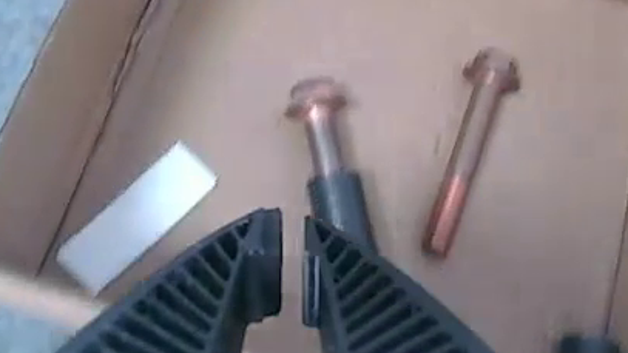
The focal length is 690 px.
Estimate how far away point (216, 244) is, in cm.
11.6
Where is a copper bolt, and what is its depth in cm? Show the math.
Position in the image: (492, 70)
Opposite edges: (423, 238), (502, 52)
Apparent size = √((502 − 423)² + (238 − 52)²) = 202 px
Actual size ≈ 7.0 cm
Distance from the camera = focal length × actual size / apparent size = 690 × 7.0 / 202 = 23.9 cm
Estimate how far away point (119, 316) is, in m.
0.096
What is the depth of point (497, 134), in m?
0.249
